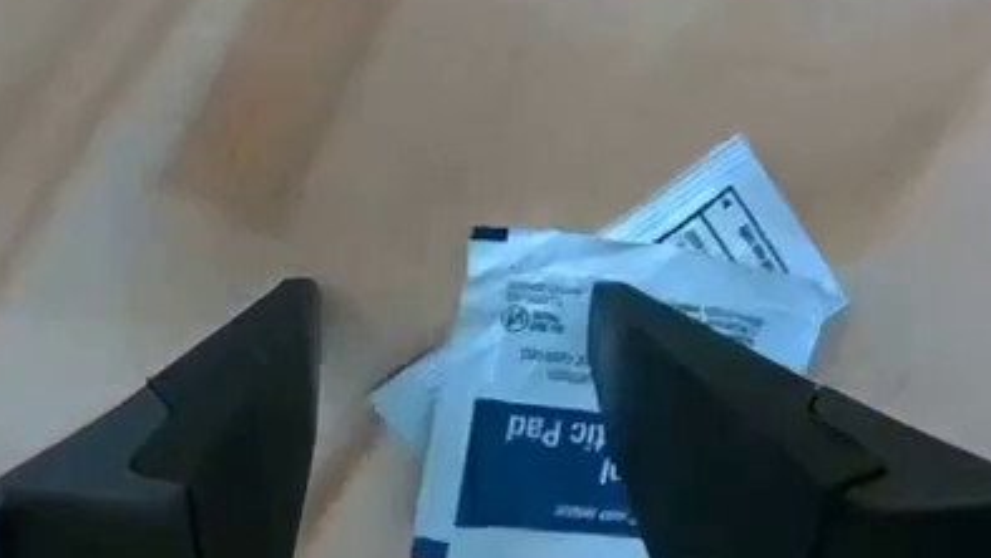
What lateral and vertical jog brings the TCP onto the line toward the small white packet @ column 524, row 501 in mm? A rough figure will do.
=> 10 millimetres right, 34 millimetres down
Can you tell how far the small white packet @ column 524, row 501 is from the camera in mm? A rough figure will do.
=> 126 millimetres
